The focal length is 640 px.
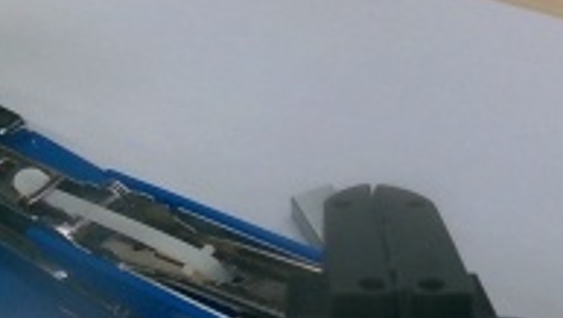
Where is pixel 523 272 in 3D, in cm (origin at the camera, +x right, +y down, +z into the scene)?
(6.5, 3.0, 16.4)

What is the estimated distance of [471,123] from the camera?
0.702 ft

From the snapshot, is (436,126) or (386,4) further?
(386,4)

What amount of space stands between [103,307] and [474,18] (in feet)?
0.660

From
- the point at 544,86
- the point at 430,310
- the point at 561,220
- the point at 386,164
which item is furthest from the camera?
the point at 544,86

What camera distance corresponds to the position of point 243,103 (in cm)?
22.6

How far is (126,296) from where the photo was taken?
130 mm

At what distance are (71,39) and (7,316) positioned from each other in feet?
0.478

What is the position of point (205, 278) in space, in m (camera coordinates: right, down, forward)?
(-0.015, 0.023, 0.124)

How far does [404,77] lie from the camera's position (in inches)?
9.33

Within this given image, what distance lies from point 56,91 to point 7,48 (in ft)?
0.136

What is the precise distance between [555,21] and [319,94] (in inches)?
4.55

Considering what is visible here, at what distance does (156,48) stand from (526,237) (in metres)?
0.158

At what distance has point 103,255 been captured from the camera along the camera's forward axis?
0.132m

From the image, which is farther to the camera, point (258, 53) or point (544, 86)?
point (258, 53)

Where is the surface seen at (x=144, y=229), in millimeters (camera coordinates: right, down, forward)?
(-29, 15, 135)

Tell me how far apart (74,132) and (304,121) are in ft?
0.252

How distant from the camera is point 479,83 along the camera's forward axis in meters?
0.233

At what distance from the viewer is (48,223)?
14.1 centimetres

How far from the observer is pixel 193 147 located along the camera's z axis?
20.8cm

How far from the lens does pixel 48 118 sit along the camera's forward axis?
0.223 meters

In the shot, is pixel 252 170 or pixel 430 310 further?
pixel 252 170

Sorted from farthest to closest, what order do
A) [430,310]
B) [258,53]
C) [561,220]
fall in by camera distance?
[258,53], [561,220], [430,310]
